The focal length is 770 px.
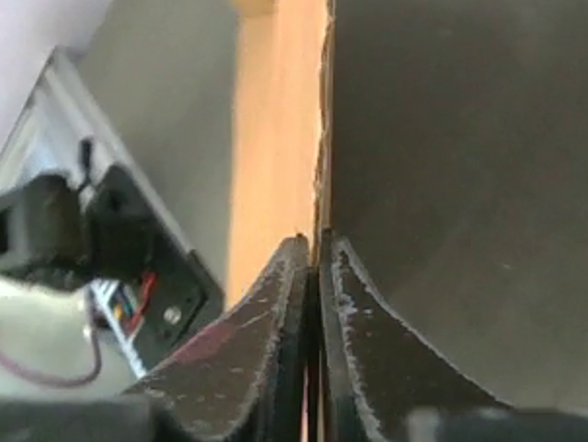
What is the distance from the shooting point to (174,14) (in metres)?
0.749

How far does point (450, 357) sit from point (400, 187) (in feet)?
0.399

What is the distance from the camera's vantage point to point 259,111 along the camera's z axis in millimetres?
645

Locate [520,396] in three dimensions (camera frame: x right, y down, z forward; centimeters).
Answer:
(13.8, 10.6, 46.8)

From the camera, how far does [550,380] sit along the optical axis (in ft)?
1.492

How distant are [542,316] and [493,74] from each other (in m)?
0.159

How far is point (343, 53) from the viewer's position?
590 millimetres

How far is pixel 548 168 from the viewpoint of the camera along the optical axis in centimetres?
46.5

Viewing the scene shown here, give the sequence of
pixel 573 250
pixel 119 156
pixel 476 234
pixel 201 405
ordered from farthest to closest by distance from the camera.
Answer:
pixel 119 156
pixel 476 234
pixel 573 250
pixel 201 405

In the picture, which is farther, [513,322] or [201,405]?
[513,322]

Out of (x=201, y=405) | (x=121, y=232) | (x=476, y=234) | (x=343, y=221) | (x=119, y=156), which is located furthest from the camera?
(x=119, y=156)

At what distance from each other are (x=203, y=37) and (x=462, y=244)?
34.4 centimetres

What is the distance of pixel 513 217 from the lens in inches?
18.85

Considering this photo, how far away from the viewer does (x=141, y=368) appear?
719mm

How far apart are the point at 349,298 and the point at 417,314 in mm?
424

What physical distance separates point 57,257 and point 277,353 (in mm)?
553

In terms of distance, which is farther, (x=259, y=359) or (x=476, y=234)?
(x=476, y=234)

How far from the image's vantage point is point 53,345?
833 mm

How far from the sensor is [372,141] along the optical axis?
1.846 feet

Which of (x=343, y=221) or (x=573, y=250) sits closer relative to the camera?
(x=573, y=250)

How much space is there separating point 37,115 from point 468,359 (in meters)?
0.624

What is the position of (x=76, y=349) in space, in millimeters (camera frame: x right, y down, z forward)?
(-219, 128, 801)

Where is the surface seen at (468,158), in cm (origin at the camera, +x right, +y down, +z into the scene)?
(11.7, -4.2, 50.5)
